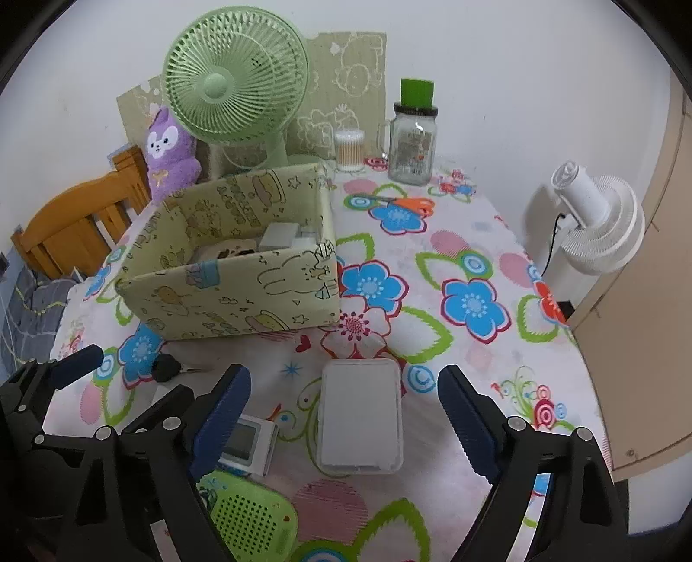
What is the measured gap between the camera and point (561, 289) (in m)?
0.971

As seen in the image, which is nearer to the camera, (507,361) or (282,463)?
(282,463)

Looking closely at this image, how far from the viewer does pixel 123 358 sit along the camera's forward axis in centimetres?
23.1

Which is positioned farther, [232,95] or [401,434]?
[232,95]

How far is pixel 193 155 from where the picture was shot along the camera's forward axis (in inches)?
16.78

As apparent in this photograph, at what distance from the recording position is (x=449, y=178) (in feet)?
1.487

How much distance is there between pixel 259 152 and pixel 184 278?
45.0cm

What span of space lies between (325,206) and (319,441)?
18.2 centimetres

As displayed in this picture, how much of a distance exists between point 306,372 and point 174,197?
0.861 ft

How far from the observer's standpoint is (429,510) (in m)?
0.143

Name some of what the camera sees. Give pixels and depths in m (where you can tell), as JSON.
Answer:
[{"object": "cotton swab tub", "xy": [349, 149], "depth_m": 0.438}, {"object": "white fan", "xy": [597, 225]}, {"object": "yellow patterned box", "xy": [241, 294], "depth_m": 0.195}, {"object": "green lid", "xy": [417, 94], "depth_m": 0.309}, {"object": "white rectangular case", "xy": [361, 417], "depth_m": 0.169}]

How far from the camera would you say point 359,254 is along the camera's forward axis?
12.51 inches

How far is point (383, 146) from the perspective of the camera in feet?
1.668

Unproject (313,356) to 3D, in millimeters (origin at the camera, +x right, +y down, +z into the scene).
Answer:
(-28, 55, 235)

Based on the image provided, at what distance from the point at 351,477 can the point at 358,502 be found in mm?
21

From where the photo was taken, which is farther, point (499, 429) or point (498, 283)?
point (498, 283)

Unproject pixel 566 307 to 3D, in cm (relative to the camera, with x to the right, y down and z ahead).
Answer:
(117.9, 6.1, 104.6)

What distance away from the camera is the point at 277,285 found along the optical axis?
0.637 ft
